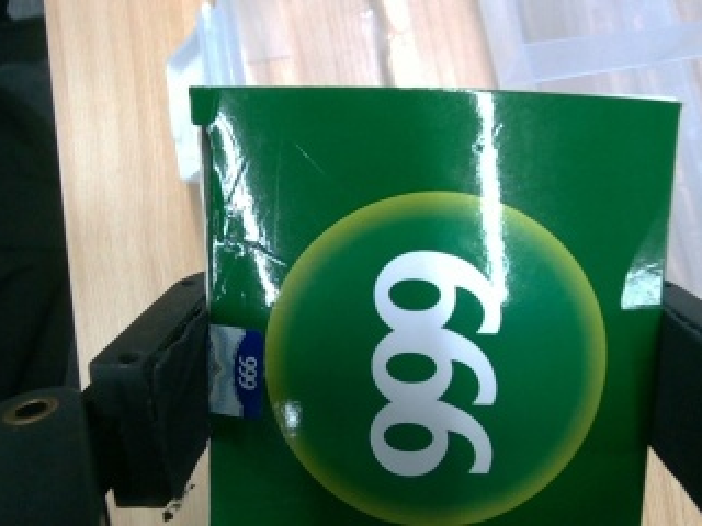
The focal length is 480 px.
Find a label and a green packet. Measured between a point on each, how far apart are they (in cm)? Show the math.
Label: pixel (238, 345), depth ≈ 7.9 cm
Green packet: pixel (437, 222), depth ≈ 7.5 cm
Difference in the image plane ≈ 3.8 cm
Depth difference = 7.9 − 7.5 = 0.4 cm
Straight-line distance = √(difference in the image plane² + depth difference²) = √(3.8² + 0.4²) = 3.8 cm
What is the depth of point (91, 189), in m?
0.295
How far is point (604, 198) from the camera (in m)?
0.075
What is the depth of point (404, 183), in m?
0.075
